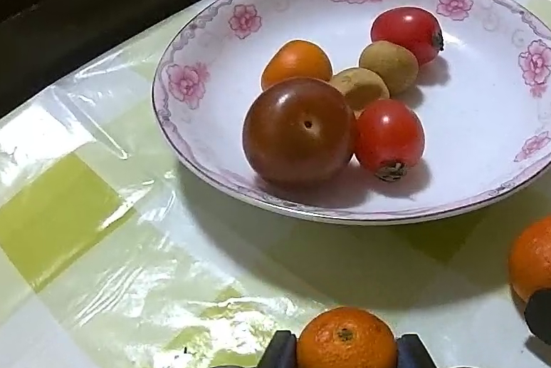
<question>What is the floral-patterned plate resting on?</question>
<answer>A shiny checked tablecloth</answer>
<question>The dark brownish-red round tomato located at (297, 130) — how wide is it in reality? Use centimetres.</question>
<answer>Approx. 3.9 centimeters</answer>
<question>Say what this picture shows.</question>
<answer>A white plate with pink flowers holds several small round fruits, with more orange fruit nearby on the table and a gripper at the bottom edge.</answer>
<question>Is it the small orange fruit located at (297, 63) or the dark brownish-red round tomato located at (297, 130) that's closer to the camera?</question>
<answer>The dark brownish-red round tomato</answer>
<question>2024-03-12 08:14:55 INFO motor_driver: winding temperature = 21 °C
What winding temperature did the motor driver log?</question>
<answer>The motor driver logged a winding temperature of 21 °C.</answer>
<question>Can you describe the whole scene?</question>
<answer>A table is covered with a shiny green and white checked cloth, and a white plate with pink flowers sits on it holding red, orange, tan and dark brown round items. Two orange citrus fruits are off the plate, one at the bottom between dark gripper fingers and one at the right edge. The top left corner of the view is dark.</answer>
